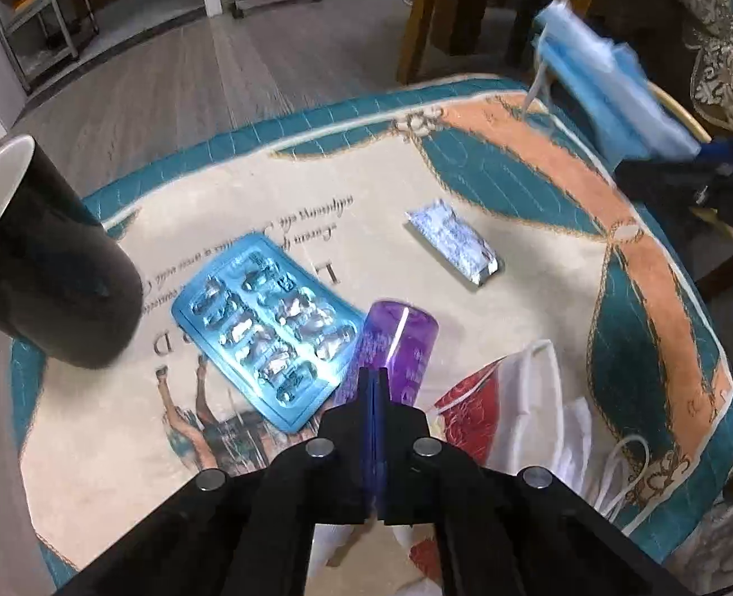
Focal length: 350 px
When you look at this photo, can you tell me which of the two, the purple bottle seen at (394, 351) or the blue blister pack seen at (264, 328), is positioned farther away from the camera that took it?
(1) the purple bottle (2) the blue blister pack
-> 2
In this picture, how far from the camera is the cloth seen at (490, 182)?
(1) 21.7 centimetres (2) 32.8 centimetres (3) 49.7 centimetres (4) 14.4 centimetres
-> 1
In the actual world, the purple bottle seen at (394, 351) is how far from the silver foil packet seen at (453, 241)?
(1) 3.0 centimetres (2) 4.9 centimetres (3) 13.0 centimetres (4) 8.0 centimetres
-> 4
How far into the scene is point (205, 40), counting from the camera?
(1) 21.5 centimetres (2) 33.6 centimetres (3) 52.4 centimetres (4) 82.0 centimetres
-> 4
